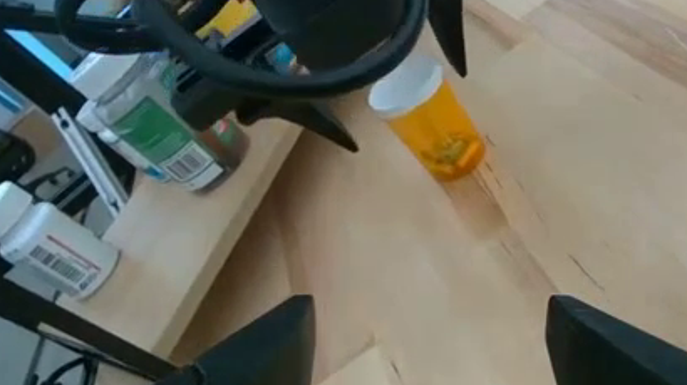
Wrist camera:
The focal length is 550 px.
Which way, right or left, should a helper shove the white bottle at 46,243, as seen by the camera, so the gap between it and the gripper shrinks?
right
Would moving the gripper left in the camera's view bring it closer to the white bottle at 46,243?
yes
Would telling the robot to swing its gripper rightward in the camera frame send it away from it or toward it, with respect to the round white cap at 0,208?
away from it
